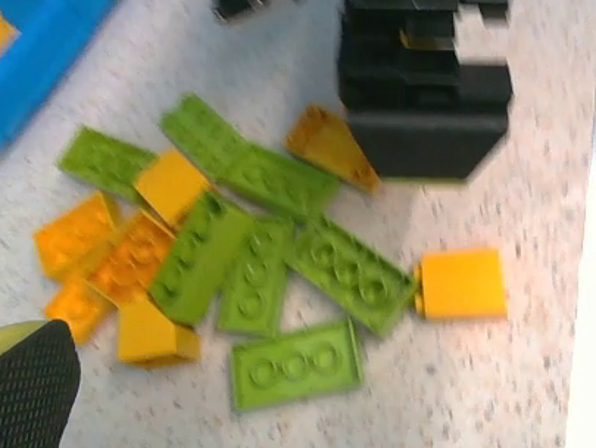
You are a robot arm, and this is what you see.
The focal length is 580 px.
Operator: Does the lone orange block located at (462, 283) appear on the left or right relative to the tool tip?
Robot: right
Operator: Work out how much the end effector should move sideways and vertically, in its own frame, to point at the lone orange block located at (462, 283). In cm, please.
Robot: 5.5cm to the right, 11.3cm down
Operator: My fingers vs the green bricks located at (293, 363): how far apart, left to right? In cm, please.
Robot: 2.7cm to the left
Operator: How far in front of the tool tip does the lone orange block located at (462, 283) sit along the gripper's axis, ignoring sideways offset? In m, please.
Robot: about 0.149m
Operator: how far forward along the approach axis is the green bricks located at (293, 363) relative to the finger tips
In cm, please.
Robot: about 13.5cm
